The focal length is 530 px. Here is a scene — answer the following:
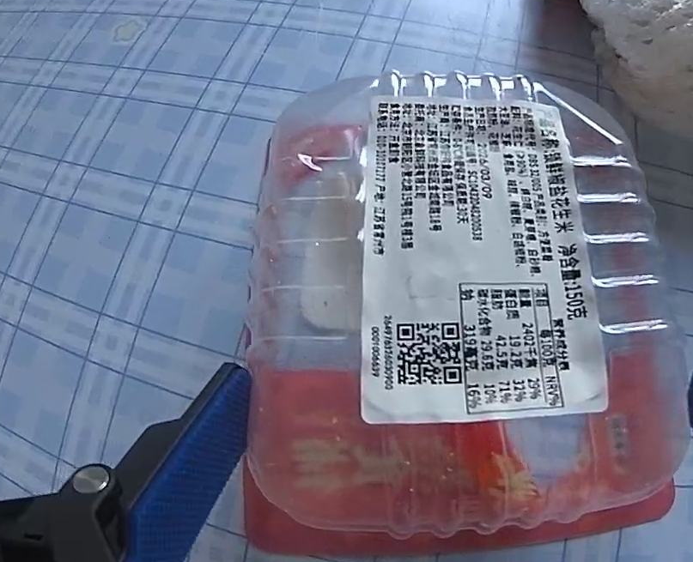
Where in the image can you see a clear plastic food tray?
(458, 299)

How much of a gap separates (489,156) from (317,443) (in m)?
0.076

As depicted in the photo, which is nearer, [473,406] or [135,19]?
[473,406]

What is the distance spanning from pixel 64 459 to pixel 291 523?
0.077 metres

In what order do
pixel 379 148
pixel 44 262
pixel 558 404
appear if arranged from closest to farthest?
1. pixel 558 404
2. pixel 379 148
3. pixel 44 262

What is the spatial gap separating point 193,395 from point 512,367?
95 millimetres

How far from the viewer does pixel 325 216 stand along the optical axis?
120 millimetres

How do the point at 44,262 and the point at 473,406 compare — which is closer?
the point at 473,406

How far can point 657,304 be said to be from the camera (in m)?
0.108

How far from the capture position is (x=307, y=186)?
4.87 inches

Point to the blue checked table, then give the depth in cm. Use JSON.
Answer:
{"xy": [45, 205], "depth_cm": 18.2}

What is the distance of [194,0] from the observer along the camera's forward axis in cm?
22.1

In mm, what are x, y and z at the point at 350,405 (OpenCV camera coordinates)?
(0, 25, 106)

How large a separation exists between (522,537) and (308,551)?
0.058 metres

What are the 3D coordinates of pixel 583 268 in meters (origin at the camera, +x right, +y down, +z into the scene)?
(0.052, -0.002, 0.108)

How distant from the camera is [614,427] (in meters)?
0.103

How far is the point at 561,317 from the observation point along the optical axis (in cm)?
10.5

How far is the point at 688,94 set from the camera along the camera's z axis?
0.145 meters

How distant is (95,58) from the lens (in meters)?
0.211
